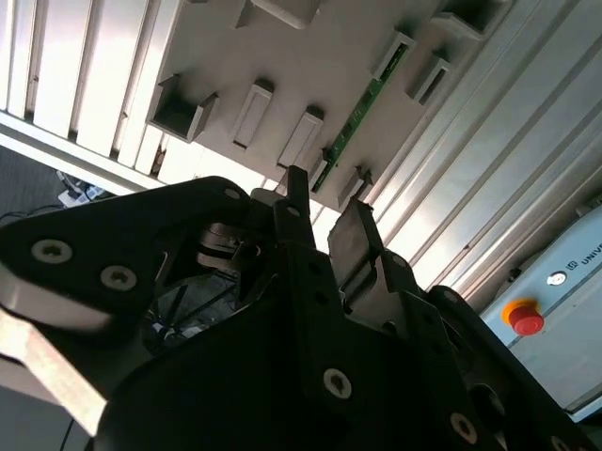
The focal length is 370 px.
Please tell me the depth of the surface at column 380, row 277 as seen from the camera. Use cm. About 11.8 cm.
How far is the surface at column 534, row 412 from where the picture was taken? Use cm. 8.7 cm, roughly.
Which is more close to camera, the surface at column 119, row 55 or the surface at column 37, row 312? Closer: the surface at column 37, row 312
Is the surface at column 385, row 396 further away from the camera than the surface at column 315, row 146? no
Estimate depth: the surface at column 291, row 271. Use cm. Around 8.8 cm.
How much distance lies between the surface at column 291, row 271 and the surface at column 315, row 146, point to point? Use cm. It's about 25.4 cm.
